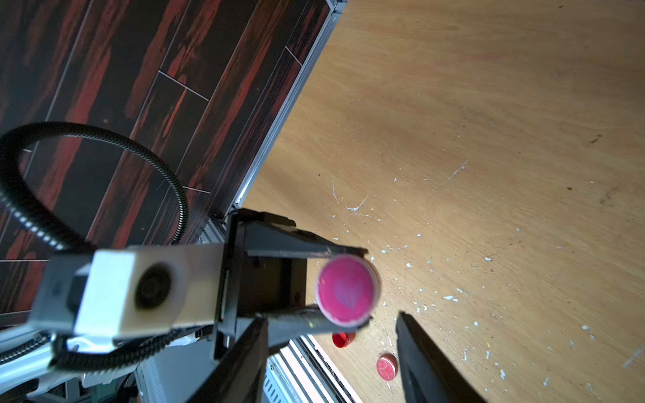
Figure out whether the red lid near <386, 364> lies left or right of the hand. right
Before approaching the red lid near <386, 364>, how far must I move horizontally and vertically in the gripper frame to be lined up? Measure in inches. right by 3.9, then down by 12.4
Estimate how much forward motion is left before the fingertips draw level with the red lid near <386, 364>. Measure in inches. 6.4
